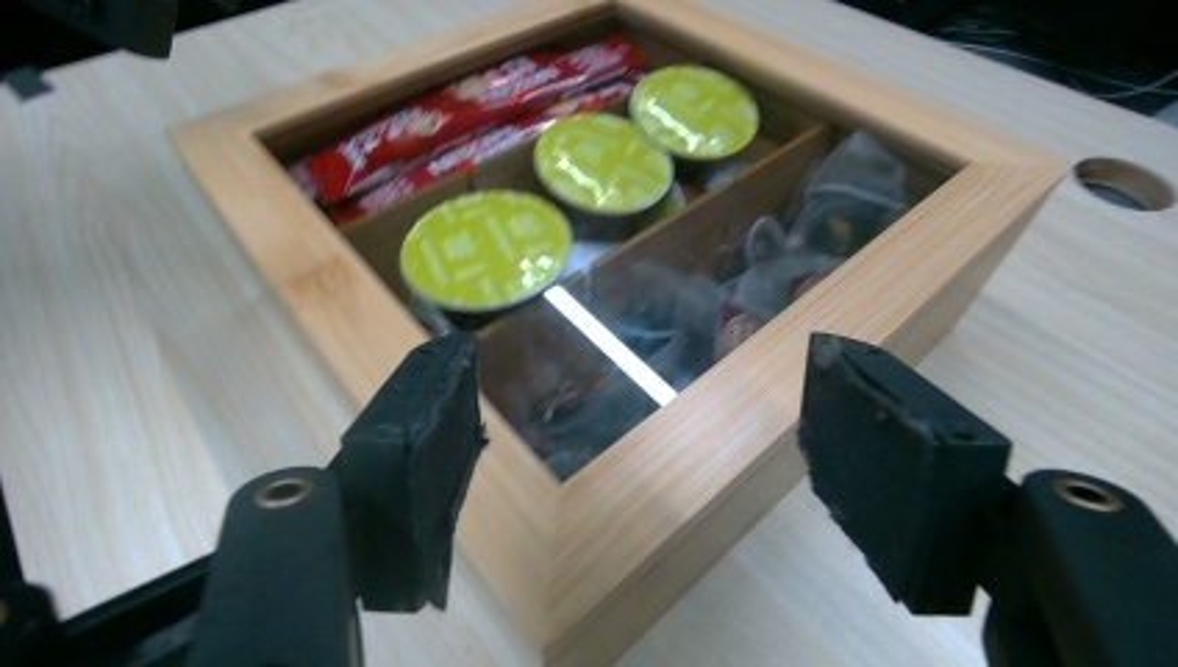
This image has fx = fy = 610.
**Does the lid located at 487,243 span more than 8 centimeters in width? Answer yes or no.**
No.

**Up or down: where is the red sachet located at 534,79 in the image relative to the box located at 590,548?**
Up.

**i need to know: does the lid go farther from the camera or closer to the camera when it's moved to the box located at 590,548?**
Closer.

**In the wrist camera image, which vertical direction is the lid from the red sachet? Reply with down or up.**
Down.

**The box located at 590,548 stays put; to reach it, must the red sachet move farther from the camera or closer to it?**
Closer.

